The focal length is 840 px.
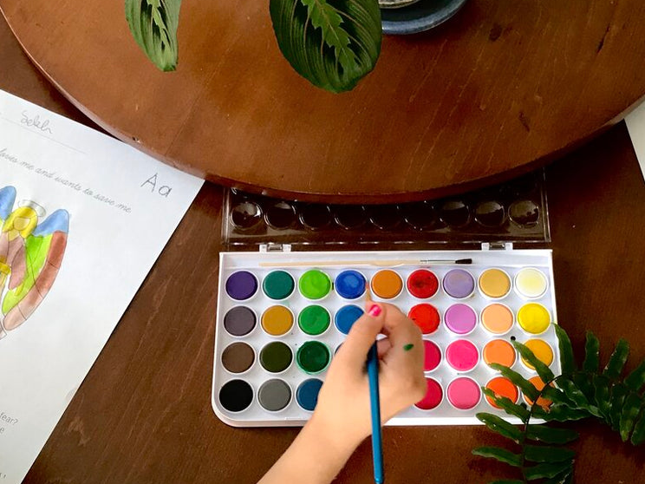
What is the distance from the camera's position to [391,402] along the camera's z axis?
2.32 feet

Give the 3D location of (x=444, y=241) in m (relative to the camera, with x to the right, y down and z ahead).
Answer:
(0.12, 0.00, 0.81)

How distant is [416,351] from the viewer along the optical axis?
0.71 m

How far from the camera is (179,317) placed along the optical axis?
31.4 inches

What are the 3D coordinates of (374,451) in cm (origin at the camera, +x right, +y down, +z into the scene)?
(4, 17, 69)

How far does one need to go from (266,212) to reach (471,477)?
1.05 feet

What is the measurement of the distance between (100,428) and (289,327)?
0.19 metres

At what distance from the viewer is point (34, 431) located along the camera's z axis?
77 centimetres

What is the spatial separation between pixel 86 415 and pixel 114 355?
0.20 ft

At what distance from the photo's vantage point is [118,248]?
2.71 ft

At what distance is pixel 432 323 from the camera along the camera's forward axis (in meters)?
0.78

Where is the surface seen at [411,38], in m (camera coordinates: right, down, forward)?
(0.09, -0.20, 0.84)

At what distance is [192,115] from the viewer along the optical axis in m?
0.82

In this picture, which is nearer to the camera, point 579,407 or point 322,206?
point 579,407

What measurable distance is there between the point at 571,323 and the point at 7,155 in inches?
22.9

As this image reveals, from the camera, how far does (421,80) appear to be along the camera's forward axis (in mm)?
816

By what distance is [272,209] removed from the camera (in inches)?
32.9

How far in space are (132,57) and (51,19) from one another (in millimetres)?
96

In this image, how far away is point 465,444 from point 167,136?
15.7 inches
